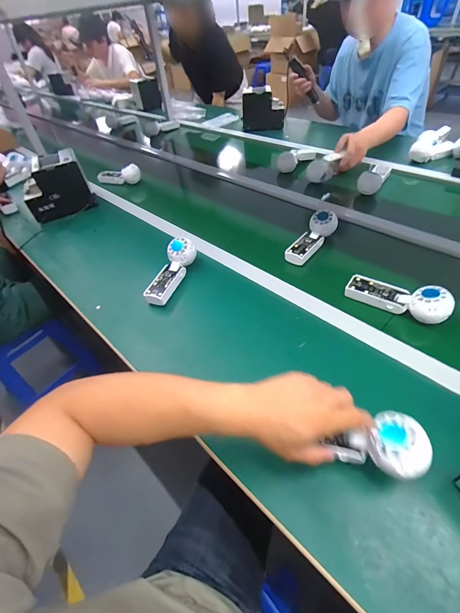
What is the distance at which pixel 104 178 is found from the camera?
1085 mm

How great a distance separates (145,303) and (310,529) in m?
0.471

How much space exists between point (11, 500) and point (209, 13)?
7.459 ft

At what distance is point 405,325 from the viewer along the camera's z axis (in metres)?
0.557

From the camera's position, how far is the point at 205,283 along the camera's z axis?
0.650 m

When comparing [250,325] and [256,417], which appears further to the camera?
[250,325]

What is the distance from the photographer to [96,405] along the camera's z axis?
334mm

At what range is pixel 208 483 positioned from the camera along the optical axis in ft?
1.869

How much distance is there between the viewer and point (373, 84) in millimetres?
1204

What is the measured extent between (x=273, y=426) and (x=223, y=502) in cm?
32.4

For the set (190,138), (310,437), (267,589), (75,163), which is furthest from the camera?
(190,138)

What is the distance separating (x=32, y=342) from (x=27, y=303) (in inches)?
16.43

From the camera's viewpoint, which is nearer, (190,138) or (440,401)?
(440,401)

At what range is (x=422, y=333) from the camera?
21.72 inches

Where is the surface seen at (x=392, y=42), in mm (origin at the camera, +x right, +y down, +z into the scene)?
(584, -949, 1090)

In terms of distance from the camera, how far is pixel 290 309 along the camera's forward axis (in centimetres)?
57.9

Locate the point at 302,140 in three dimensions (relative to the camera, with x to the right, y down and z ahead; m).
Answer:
(0.367, -0.838, 1.527)

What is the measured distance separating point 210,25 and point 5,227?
1713 mm

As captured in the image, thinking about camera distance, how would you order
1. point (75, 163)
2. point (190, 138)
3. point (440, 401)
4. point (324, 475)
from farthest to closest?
point (190, 138) > point (75, 163) > point (440, 401) > point (324, 475)

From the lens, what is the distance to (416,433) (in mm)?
326

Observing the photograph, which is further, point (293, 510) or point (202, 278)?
point (202, 278)

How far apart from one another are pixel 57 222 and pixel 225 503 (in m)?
0.884

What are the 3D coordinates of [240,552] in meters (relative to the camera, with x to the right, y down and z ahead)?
(0.017, 0.410, 0.505)
